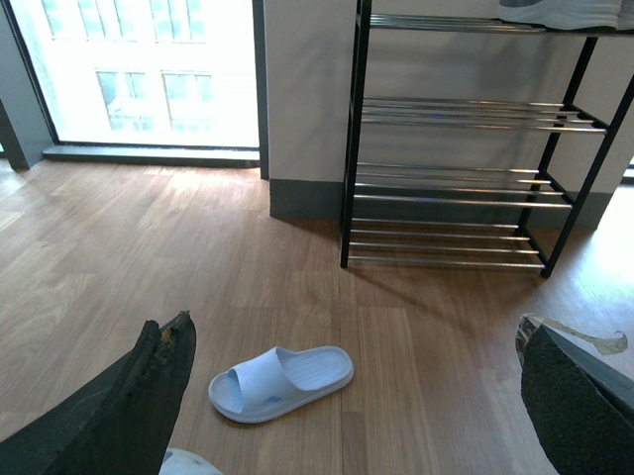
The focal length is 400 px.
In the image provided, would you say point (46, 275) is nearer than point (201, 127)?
Yes

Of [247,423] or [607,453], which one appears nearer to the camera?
[607,453]

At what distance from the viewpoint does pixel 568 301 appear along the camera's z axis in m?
0.835

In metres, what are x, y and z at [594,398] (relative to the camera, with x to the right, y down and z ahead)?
(0.052, 0.029, 0.073)

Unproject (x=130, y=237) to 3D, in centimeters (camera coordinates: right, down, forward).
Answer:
(-49.7, -1.6, 105.4)

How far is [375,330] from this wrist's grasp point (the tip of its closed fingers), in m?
0.691

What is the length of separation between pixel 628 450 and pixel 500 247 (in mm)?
1018

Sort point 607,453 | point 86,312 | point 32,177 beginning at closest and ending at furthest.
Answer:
point 607,453 < point 86,312 < point 32,177

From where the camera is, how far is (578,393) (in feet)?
0.251

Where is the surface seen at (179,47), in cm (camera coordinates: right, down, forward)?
(-47.5, -68.3, 136.9)

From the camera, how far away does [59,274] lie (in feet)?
2.994

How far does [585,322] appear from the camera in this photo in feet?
2.570

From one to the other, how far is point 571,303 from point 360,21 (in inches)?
27.72

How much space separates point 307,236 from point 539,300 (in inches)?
22.22

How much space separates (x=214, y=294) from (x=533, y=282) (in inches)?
28.03

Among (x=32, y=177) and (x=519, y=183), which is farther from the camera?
(x=32, y=177)

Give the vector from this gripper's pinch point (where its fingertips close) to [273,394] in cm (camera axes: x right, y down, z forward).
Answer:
(-7.4, 21.4, 51.1)

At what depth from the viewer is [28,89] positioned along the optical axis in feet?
4.603

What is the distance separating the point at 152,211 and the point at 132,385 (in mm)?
1201

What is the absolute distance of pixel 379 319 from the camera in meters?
0.793

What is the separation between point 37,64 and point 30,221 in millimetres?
660

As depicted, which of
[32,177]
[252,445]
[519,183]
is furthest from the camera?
[32,177]

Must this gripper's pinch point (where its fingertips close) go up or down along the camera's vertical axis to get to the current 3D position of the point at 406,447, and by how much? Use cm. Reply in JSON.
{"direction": "down", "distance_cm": 28.3}

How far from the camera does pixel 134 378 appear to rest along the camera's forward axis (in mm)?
73

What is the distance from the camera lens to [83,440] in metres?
0.059

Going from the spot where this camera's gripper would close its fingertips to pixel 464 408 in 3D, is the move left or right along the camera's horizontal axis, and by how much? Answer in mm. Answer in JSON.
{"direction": "right", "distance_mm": 231}

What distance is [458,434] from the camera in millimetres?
598
